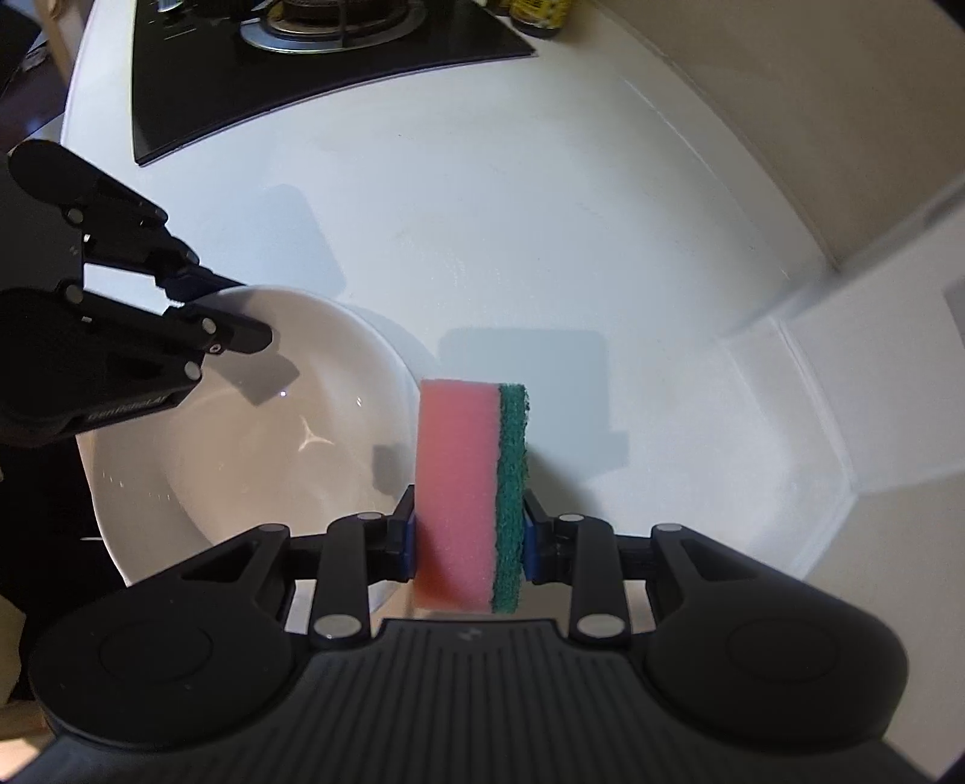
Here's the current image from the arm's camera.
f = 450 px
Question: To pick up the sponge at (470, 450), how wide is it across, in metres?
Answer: The physical width of the sponge at (470, 450) comes out to 0.028 m.

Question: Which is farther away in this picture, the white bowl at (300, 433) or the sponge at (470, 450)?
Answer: As for the white bowl at (300, 433) and the sponge at (470, 450), the farther away is the white bowl.

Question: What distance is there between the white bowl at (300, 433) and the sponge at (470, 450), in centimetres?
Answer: The estimated distance from the sponge at (470, 450) to the white bowl at (300, 433) is 15.3 cm.

